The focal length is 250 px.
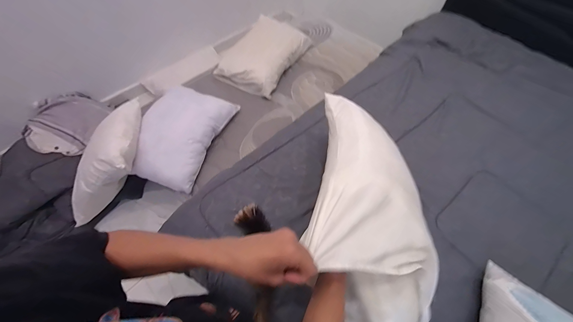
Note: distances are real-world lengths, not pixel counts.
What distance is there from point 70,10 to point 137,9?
0.408 m

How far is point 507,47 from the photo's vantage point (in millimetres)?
1300

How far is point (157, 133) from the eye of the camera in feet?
4.071

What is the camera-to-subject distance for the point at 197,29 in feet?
6.091

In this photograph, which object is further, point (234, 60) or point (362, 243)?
point (234, 60)

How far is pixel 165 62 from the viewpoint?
183.4 centimetres

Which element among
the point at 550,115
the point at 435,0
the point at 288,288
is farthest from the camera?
the point at 435,0

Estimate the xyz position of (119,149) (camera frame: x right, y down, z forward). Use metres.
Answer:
(-0.713, -0.049, 1.056)

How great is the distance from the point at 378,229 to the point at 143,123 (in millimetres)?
1228

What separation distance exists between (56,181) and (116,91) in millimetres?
767

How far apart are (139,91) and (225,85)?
0.704m

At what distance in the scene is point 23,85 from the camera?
1.288 metres

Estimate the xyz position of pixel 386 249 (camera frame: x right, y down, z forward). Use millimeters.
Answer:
(164, 145, 406)

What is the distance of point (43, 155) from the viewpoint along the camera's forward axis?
1.241 metres

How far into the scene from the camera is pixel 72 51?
1275 millimetres

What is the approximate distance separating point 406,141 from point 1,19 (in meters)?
1.607

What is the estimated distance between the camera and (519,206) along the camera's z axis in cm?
88.1

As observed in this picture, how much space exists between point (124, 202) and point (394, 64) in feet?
5.317

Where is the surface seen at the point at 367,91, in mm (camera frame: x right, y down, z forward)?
(370, -322, 1139)

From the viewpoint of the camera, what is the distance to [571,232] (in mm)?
817

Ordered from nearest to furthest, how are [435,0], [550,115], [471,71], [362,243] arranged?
[362,243], [550,115], [471,71], [435,0]

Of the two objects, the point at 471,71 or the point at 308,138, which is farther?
the point at 471,71

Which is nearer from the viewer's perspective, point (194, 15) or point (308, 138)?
point (308, 138)
